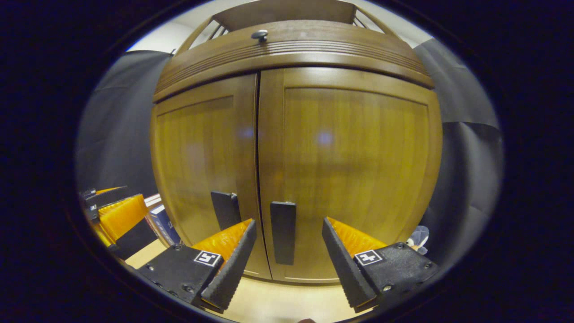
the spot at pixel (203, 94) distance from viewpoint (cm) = 17
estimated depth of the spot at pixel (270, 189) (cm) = 20
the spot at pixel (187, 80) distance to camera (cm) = 15
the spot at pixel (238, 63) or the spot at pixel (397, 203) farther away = spot at pixel (397, 203)
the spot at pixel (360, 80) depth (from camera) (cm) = 14
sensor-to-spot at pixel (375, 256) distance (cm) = 6
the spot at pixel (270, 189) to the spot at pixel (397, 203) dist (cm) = 20
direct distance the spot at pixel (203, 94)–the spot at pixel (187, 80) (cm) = 5
